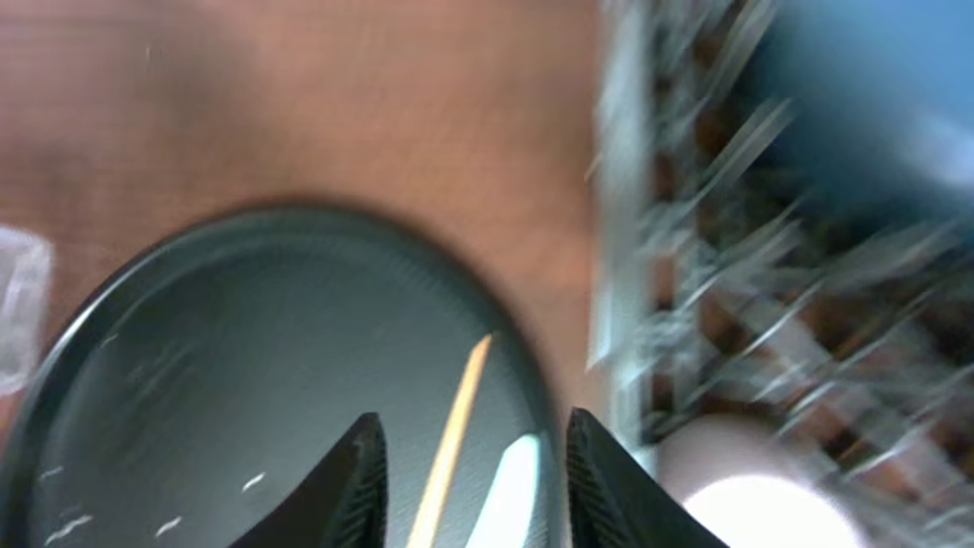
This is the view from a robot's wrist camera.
the chopstick at (458, 426) forward separation from the jaw tips along the tool axis: 152mm
sideways offset of the chopstick at (458, 426) from fingertips: left: 15mm
